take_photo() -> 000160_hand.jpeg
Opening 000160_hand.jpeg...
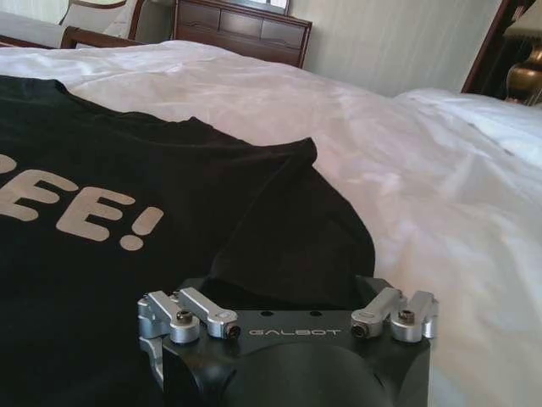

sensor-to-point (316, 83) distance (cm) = 106.3
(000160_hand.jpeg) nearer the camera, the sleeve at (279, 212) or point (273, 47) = sleeve at (279, 212)
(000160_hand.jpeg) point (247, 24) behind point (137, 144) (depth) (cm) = 241.7
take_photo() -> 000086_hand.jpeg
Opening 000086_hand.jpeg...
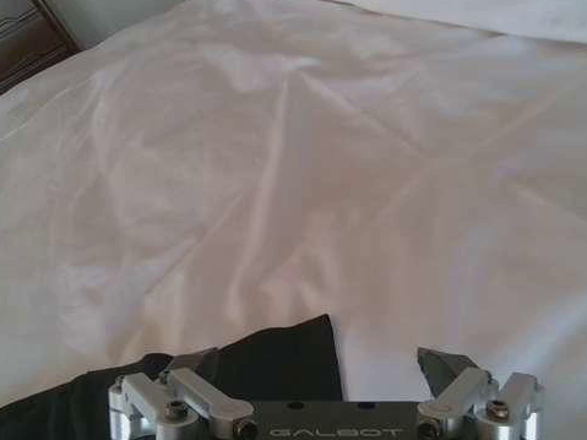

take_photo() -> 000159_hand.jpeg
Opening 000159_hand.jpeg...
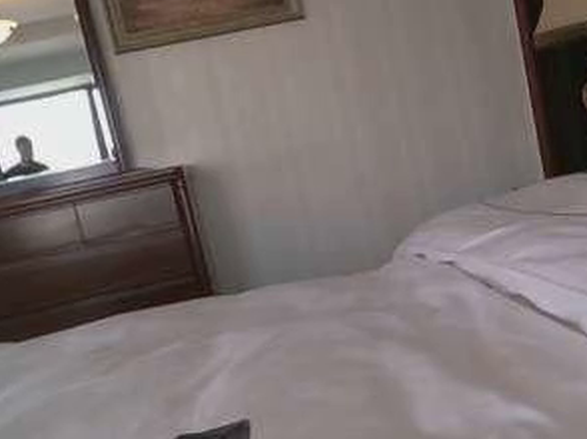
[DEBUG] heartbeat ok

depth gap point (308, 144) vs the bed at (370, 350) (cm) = 265.4
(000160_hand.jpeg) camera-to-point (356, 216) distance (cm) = 29.1
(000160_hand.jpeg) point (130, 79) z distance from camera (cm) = 51.0
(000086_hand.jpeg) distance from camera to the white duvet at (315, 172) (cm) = 39.7
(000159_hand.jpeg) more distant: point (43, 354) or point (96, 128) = point (96, 128)
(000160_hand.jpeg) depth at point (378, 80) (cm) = 323.8
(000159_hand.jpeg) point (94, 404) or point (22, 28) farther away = point (22, 28)
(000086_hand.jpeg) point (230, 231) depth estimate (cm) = 38.4
